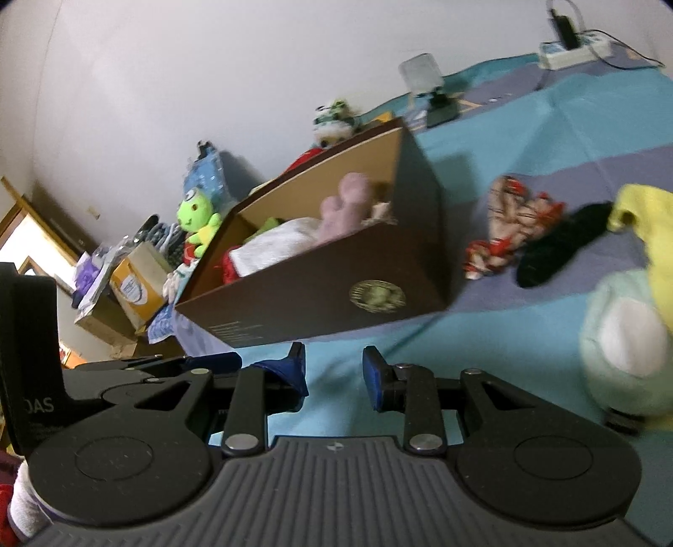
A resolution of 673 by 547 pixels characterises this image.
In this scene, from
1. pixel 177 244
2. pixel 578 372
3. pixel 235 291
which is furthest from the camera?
pixel 177 244

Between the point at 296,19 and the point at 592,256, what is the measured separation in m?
0.72

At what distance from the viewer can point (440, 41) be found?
504mm

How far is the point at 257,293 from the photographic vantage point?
29.5 cm

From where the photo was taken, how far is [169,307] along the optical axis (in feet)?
2.70

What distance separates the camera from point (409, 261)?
0.741ft

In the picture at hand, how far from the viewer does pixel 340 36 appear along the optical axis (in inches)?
21.72

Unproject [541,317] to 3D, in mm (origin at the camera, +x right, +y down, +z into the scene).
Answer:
(155, 34, 199)

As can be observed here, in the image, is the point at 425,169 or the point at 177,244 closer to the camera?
the point at 425,169

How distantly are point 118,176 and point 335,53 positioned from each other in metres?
1.08

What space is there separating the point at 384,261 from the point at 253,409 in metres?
0.18

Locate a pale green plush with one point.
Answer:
[627, 349]

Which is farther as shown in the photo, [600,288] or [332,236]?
[332,236]

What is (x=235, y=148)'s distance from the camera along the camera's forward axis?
0.87 m

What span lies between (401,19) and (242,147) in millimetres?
582

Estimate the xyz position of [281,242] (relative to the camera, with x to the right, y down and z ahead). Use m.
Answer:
(-0.070, -0.039, 0.387)

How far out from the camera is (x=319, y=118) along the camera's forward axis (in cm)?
68.8

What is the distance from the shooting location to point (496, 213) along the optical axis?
10.50 inches
